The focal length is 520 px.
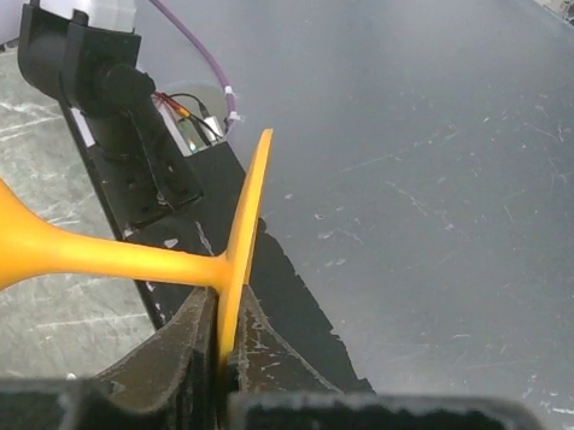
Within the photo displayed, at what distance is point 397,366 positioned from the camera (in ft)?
1.224

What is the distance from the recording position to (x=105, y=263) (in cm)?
12.8

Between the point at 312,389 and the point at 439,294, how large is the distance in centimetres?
34.4

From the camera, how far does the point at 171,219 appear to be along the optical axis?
44.9cm

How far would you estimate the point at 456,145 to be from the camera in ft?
1.581

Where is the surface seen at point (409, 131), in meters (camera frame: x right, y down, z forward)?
(0.112, -0.076, 0.493)

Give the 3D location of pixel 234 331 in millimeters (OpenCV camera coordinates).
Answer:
(-11, 24, 107)

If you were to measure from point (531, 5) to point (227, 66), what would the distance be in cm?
33.5

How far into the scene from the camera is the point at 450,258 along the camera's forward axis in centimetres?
41.9

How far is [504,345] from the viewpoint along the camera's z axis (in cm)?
37.8

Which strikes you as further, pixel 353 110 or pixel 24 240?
pixel 353 110

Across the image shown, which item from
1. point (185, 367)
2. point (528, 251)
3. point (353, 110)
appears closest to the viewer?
point (185, 367)

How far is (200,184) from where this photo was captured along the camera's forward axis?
0.467 metres

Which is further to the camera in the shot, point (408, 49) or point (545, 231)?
point (408, 49)

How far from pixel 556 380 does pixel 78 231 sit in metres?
0.393

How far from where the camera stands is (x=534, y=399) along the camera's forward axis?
0.357 meters

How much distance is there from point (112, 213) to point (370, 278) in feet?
0.771

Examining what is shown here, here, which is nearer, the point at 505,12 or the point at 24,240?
the point at 24,240

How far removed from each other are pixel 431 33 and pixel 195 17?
10.34 inches

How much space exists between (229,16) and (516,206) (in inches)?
14.73

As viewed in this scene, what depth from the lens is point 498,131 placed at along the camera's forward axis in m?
0.488

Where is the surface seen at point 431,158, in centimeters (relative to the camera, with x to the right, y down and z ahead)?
(12.7, -5.0, 47.5)

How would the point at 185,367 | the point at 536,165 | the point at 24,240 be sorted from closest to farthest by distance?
1. the point at 185,367
2. the point at 24,240
3. the point at 536,165
